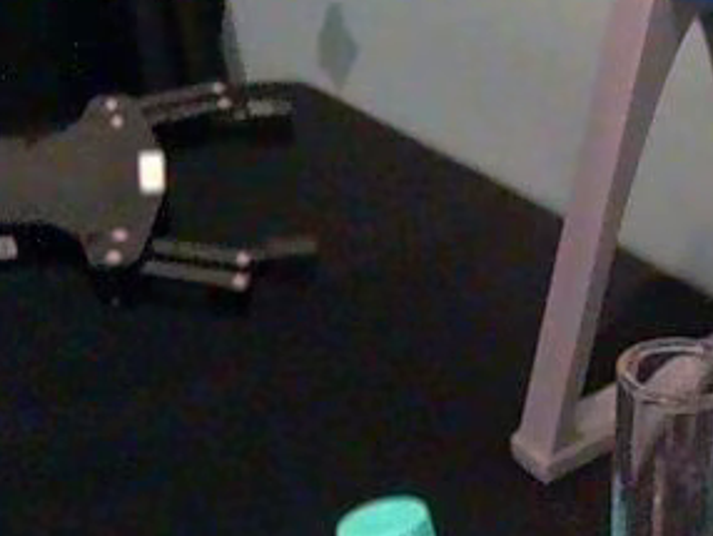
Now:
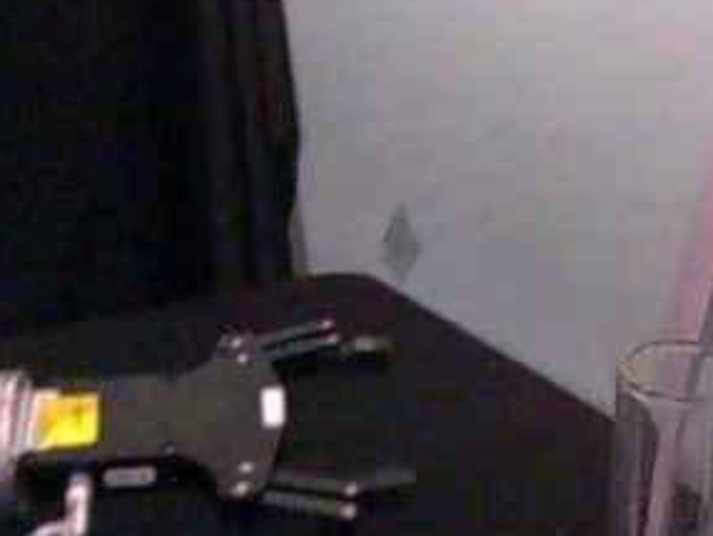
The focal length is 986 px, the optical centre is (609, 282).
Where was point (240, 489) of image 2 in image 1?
[113, 258]
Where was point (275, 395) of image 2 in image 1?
[154, 159]
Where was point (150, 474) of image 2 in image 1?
[10, 247]
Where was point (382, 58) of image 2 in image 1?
out of view
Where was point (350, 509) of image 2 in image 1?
[241, 280]
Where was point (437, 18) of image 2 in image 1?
out of view
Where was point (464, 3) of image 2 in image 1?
out of view
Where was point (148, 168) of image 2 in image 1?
out of view
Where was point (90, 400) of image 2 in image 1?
out of view
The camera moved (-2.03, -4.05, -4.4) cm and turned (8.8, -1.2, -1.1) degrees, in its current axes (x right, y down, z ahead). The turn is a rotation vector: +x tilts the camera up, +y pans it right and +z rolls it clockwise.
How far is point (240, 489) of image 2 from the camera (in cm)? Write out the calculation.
Same point in image 1: (113, 258)
Lens distortion: small
Corrected for the turn = (113, 258) rotated by (-8.8, 1.2, 1.1) degrees = (134, 400)
Disparity in x = 134 − 240 = -106 px
Pixels from centre = 134 − 609 = -475 px
Depth = (focal length × move right − pixels from centre × move ahead) ÷ disparity = (986 × (-2.03) − (-475) × (-4.4)) ÷ (-106) = (-2001.58 − 2090) ÷ (-106) = -4091.58 ÷ (-106) = 38.6 cm
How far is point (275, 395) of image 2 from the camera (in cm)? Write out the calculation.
Same point in image 1: (154, 159)
Lens distortion: small
Corrected for the turn = (154, 159) rotated by (-8.8, 1.2, 1.1) degrees = (183, 303)
Disparity in x = 183 − 275 = -92 px
Pixels from centre = 183 − 609 = -426 px
Depth = (focal length × move right − pixels from centre × move ahead) ÷ disparity = (986 × (-2.03) − (-426) × (-4.4)) ÷ (-92) = (-2001.58 − 1874.4) ÷ (-92) = -3875.98 ÷ (-92) = 42.1 cm
